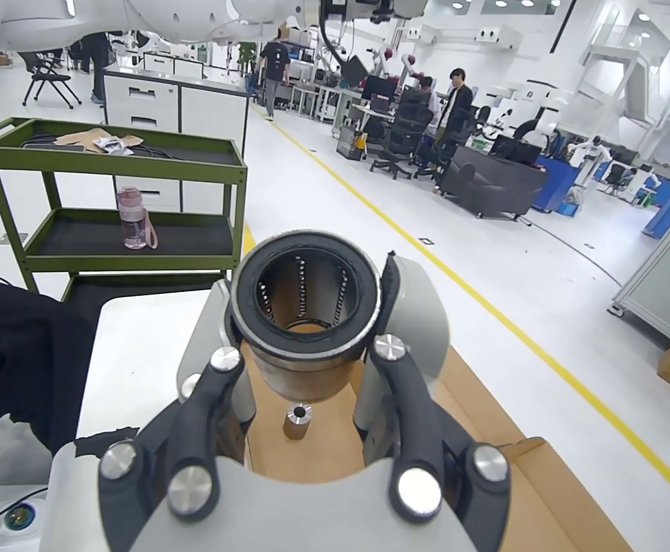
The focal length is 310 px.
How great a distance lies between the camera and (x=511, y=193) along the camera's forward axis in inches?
126.19

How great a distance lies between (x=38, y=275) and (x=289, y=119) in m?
5.188

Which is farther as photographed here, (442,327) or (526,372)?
(526,372)

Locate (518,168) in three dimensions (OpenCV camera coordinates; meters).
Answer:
(1.816, -1.075, 3.041)

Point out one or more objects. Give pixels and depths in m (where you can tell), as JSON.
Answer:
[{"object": "bushing", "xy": [298, 420], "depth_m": 0.431}, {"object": "green cart", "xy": [103, 167], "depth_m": 0.752}, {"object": "large metal bearing sleeve", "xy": [304, 324]}]

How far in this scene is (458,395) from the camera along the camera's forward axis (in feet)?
1.931

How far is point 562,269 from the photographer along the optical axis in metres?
2.627

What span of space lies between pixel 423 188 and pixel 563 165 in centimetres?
161.6

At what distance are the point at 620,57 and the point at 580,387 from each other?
18.411ft

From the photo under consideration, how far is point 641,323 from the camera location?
6.997 ft

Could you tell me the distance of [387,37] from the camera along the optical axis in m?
5.674

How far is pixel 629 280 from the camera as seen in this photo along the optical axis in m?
2.023

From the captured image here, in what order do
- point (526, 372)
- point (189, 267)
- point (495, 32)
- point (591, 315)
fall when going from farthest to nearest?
point (495, 32) > point (591, 315) > point (526, 372) > point (189, 267)

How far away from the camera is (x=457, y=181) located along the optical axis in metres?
3.472

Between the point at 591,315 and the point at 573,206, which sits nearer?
the point at 591,315

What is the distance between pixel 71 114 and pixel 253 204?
2.731 metres

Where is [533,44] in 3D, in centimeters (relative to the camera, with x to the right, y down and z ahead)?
(325.2, -380.2, 484.2)

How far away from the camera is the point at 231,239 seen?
47.61 inches
